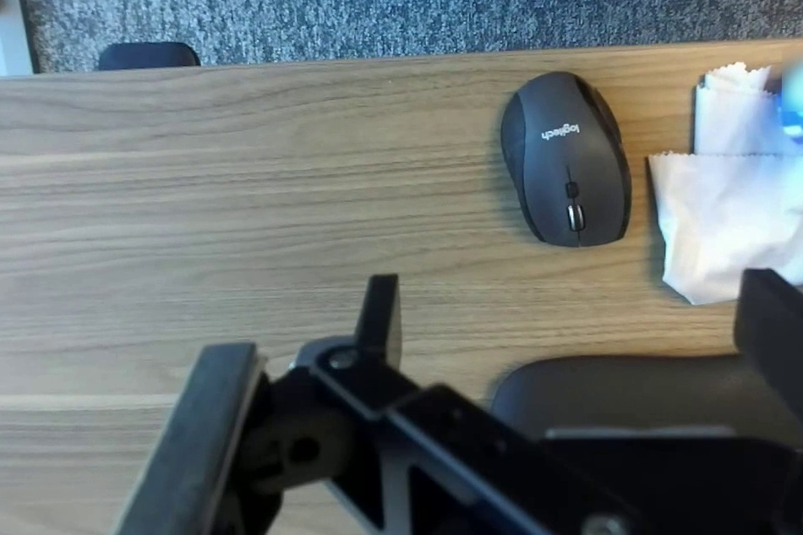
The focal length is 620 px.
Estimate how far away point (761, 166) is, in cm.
36.5
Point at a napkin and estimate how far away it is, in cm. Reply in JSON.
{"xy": [747, 215], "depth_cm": 36.8}
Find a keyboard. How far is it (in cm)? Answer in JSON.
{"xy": [637, 390], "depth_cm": 39.2}
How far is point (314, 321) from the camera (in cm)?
42.0
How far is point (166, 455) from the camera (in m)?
0.09
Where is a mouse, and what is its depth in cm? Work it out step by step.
Position in the image: (565, 163)
Edges: (538, 76), (594, 245)
Span in pixels = √((594 − 538)² + (245 − 76)²) = 178 px
Physical span ≈ 10.3 cm
Distance = focal length × physical span / span in pixels = 620 × 10.3 / 178 = 35.9 cm
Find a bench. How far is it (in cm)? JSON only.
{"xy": [198, 223], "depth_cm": 41.1}
